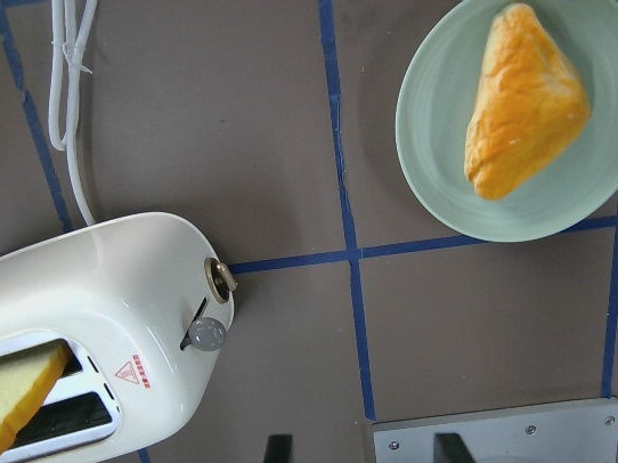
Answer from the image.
Which direction, right or left as seen in the image, should the triangular pastry located at x=533, y=107 be nudged to get it farther from the toaster located at x=132, y=290?
=> right
After turning this image a quarter turn counterclockwise, is the toaster located at x=132, y=290 below or above the triangular pastry located at x=533, y=107?
=> below
